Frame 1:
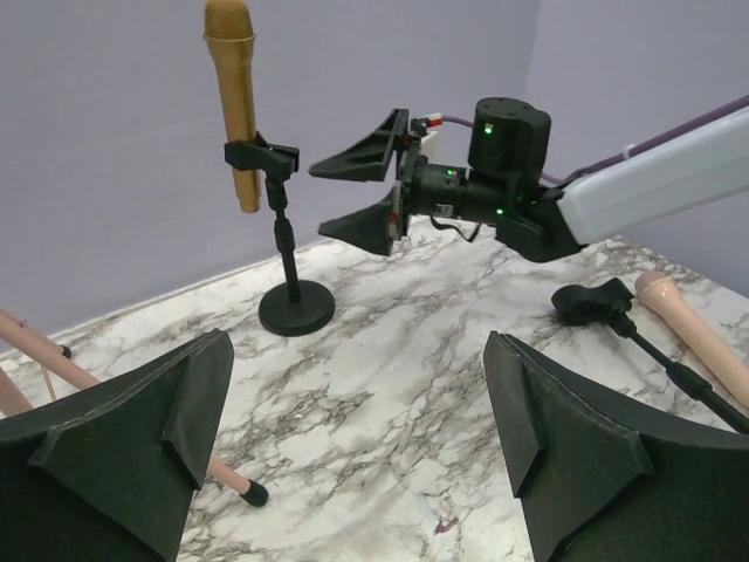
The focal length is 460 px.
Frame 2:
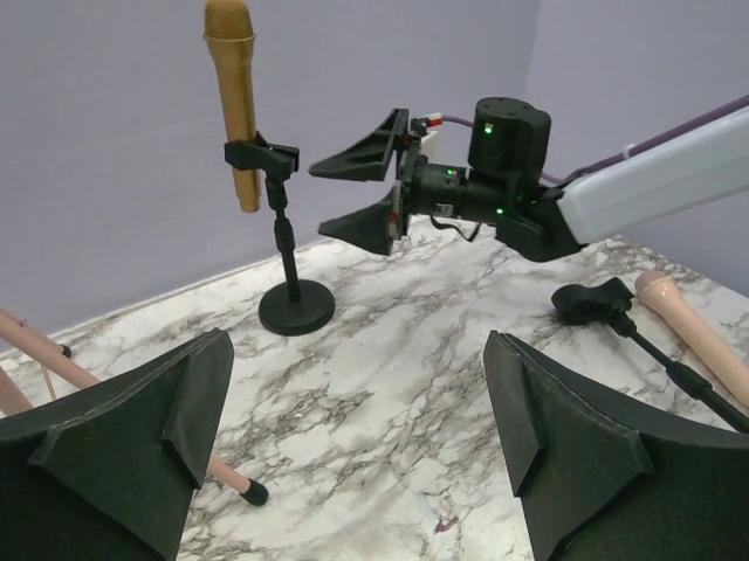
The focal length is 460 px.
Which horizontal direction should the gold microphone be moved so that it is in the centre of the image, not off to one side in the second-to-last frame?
Right.
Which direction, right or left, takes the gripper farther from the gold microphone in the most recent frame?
Right.
